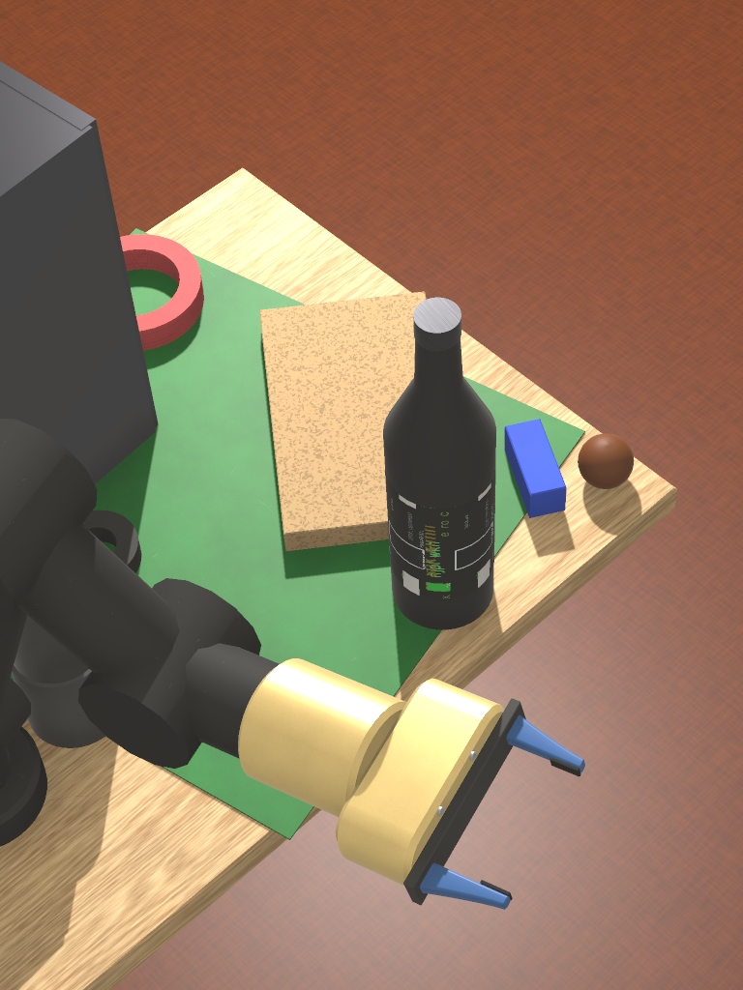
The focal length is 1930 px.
Check the photo: how much farther is the surface at 129,145 than the ball @ 606,461? Reply in plain English. The depth gap between the ball @ 606,461 and the farther surface at 129,145 is 1.56 metres.
What's the camera's distance to the bottle @ 440,481? Reply in plain English. The bottle @ 440,481 is at a depth of 1.28 metres.
I'd like the distance from the camera to the box @ 336,412. Reply in plain English. The depth of the box @ 336,412 is 1.52 metres.
Can you tell how far the block @ 535,468 is from the camera? Reply in plain English. The depth of the block @ 535,468 is 1.47 metres.
Camera-wise, the surface at 670,276 or the surface at 26,752, which is closer? Reply in plain English. Depth-wise, of the surface at 670,276 and the surface at 26,752, the nearer is the surface at 26,752.
